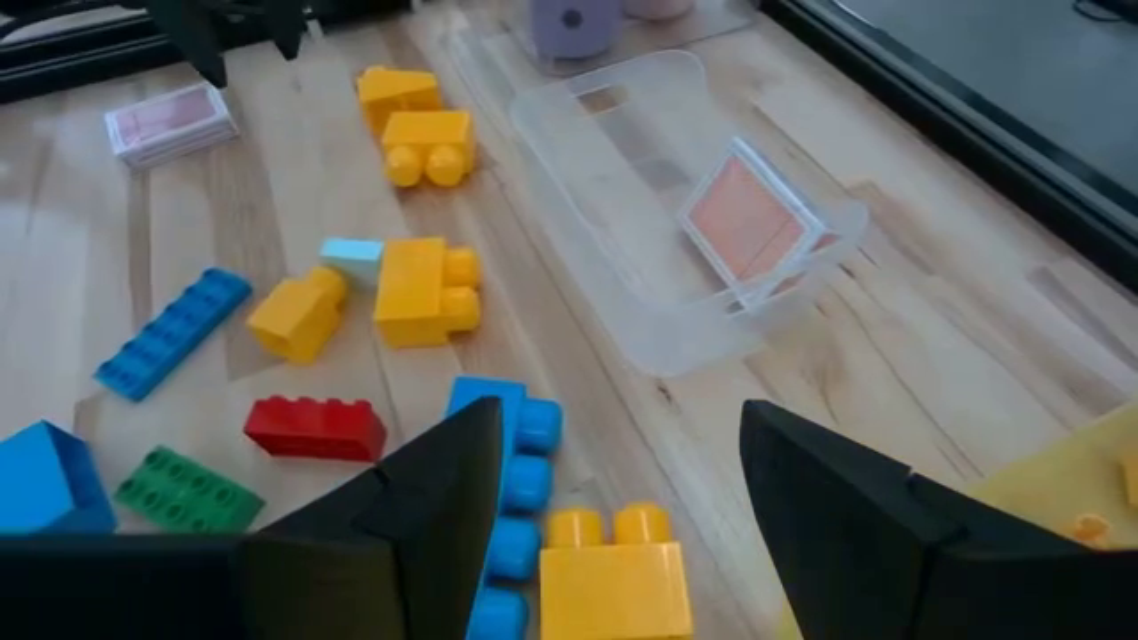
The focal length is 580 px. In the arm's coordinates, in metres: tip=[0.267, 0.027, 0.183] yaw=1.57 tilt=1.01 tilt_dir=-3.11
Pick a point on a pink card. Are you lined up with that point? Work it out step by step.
Pink card: pixel (756, 221)
Going straight down, the gripper lands at: (615, 606)
Gap right in the image ~ 0.093 m
Gap up in the image ~ 0.205 m
Image right, in the arm's axes = (cos(yaw), sin(yaw)) = (cos(1.57), sin(1.57)) = (0.001, 1.000)
Image up, in the arm's axes = (-sin(yaw), cos(yaw)) = (-1.000, 0.001)
Move = gap right * image right + gap up * image up = 0.093 * (0.001, 1.000) + 0.205 * (-1.000, 0.001) = (-0.205, 0.093) m
New position = tip + move = (0.267, 0.027) + (-0.205, 0.093) = (0.062, 0.120) m
Distance to move = sqrt((-0.205)**2 + 0.093**2) = 0.225 m
Lined up (within 0.02 m)? 0.225 >= 0.02, so no
